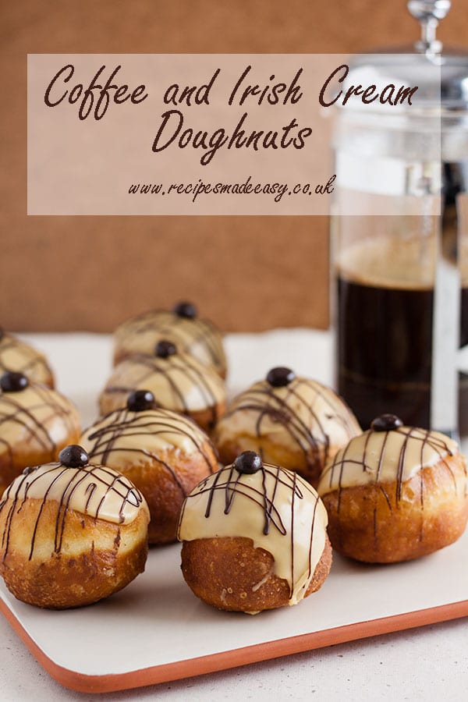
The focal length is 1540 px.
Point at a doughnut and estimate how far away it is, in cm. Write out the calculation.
Pixel: (254, 537)
Edge pixels: (225, 468), (282, 605)
Span in pixels = √((282 - 225)² + (605 - 468)²) = 148 px
Physical span ≈ 6.8 cm
Depth = focal length × physical span / span in pixels = 1540 × 6.8 / 148 = 70.8 cm
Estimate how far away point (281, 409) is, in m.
0.83
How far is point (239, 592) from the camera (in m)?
0.70
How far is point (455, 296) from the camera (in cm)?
89.4
